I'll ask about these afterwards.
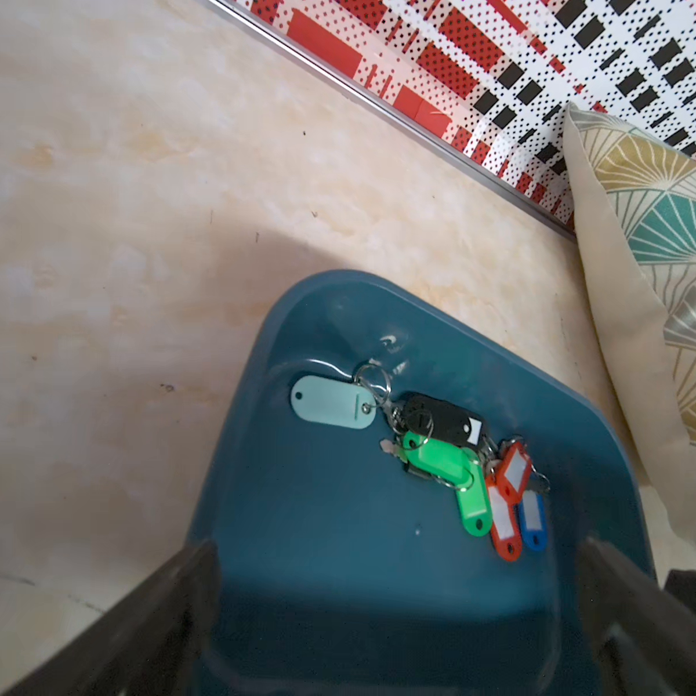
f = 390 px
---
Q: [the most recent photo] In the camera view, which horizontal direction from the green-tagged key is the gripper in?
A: left
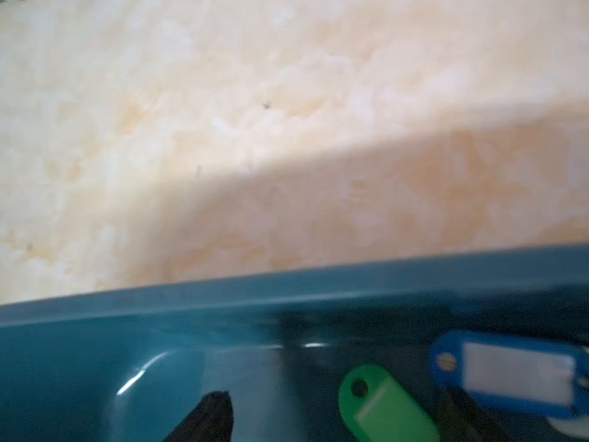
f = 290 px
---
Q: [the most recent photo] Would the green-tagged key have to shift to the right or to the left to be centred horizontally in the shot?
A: left
